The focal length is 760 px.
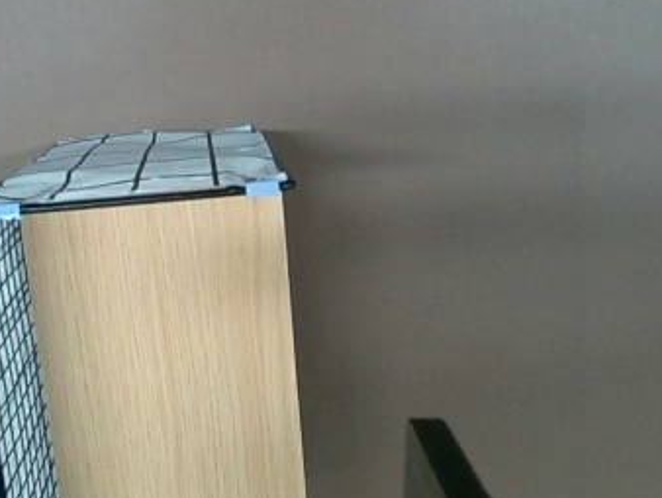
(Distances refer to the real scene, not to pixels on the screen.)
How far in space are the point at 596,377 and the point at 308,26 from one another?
35.9cm

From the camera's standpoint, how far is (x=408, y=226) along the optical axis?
23.19 inches

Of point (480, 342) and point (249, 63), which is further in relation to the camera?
point (480, 342)

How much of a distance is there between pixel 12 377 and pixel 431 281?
0.332 metres

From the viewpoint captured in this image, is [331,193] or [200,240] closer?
[200,240]

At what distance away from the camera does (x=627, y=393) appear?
2.141 ft

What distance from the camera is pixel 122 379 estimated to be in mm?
402

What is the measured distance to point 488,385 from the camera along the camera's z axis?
2.075 feet

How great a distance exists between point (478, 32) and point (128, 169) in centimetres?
28.1

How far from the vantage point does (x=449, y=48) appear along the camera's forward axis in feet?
1.832

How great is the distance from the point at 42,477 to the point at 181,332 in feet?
0.360

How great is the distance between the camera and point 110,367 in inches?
15.69

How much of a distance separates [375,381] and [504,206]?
168mm

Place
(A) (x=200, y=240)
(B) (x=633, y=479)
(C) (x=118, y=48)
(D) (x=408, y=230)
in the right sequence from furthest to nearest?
(B) (x=633, y=479) > (D) (x=408, y=230) > (C) (x=118, y=48) > (A) (x=200, y=240)

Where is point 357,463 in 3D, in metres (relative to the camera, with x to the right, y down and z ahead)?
(0.019, 0.169, 0.631)

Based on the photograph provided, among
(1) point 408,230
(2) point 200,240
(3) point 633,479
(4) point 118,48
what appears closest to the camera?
(2) point 200,240

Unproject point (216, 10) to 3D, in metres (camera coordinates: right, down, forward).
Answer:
(-0.082, -0.170, 0.526)

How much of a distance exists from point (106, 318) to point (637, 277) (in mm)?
425

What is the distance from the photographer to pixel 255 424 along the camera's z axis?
1.387 ft

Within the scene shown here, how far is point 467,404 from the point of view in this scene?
0.640 meters

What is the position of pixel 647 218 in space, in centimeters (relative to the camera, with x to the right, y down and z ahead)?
(23.9, -2.5, 61.7)

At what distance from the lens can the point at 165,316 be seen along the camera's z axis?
39.4 cm
